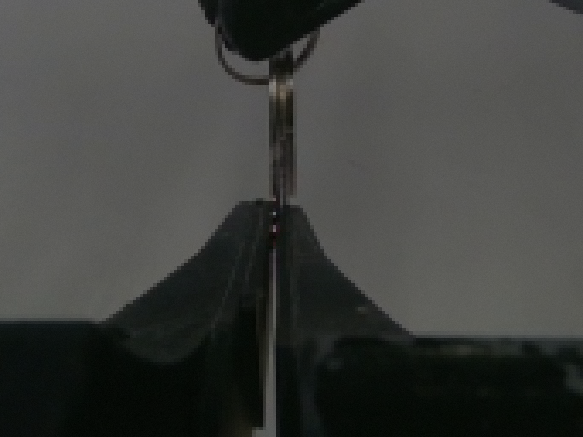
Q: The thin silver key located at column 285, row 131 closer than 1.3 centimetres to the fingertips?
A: no
